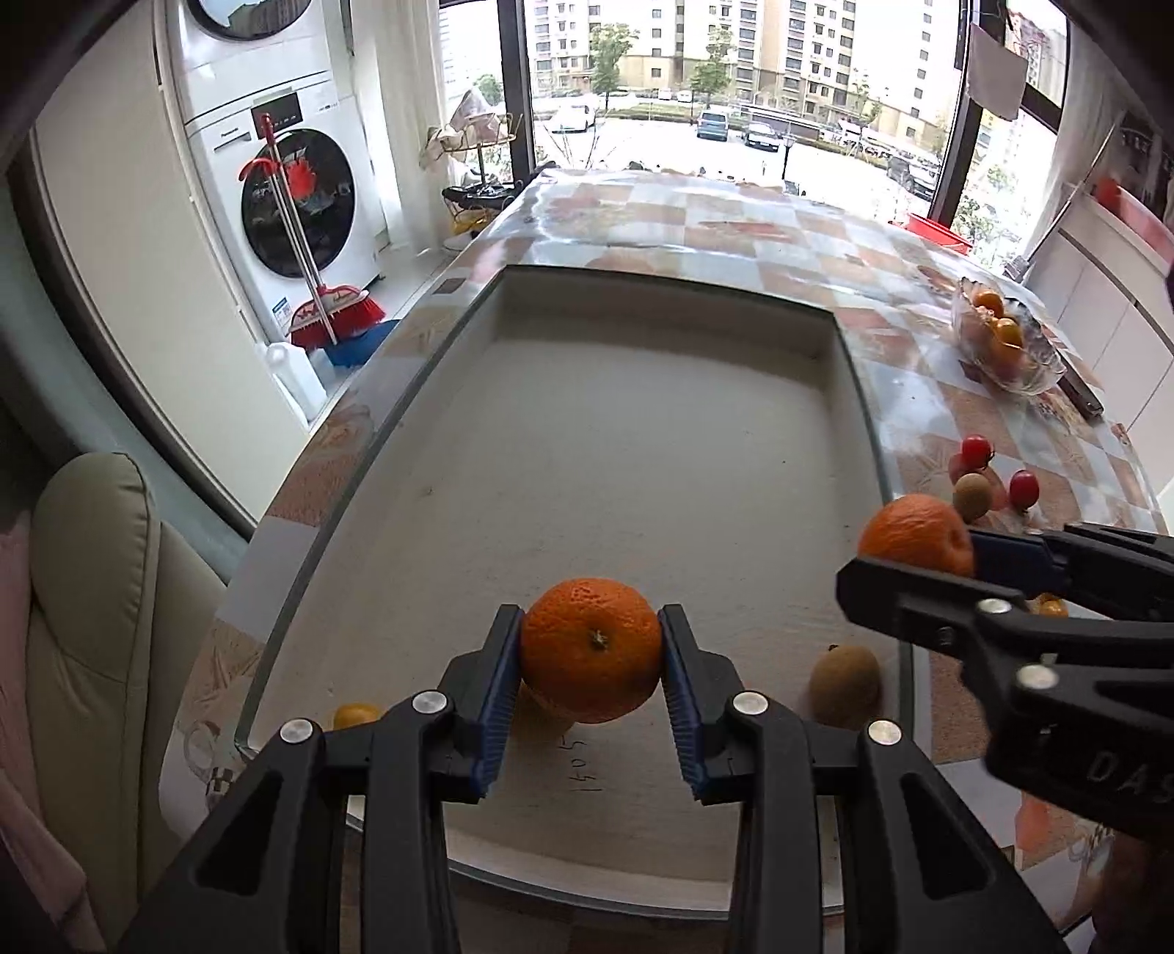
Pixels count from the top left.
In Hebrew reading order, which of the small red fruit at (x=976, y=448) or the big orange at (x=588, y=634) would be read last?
The big orange

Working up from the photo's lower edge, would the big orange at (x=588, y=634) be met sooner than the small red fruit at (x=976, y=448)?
Yes

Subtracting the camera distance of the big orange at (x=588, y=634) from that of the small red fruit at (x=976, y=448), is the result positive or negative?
Positive

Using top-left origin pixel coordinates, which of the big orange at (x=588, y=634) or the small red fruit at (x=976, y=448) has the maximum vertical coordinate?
The big orange

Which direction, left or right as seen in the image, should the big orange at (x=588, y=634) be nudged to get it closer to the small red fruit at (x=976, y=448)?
Right

